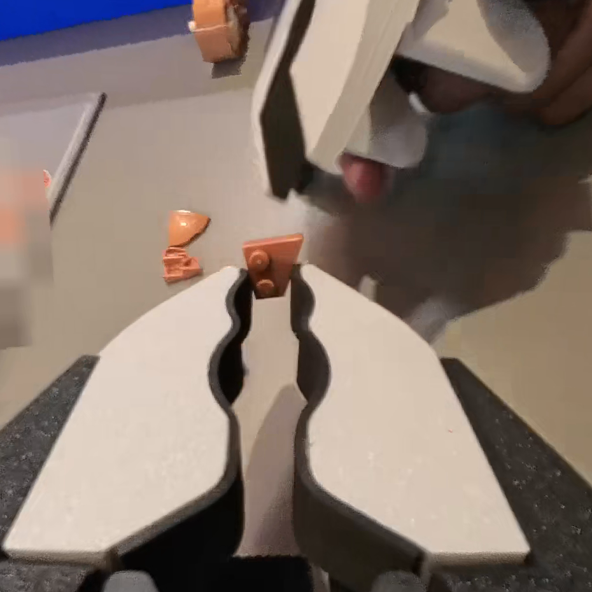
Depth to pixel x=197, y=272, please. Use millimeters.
210 millimeters
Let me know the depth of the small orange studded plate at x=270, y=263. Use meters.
0.130 meters
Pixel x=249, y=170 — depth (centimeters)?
23.9 centimeters
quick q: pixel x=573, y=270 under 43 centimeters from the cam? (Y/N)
Y
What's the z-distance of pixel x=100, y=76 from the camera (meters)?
0.306 meters
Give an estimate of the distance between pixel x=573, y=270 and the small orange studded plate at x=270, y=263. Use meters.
0.114 meters
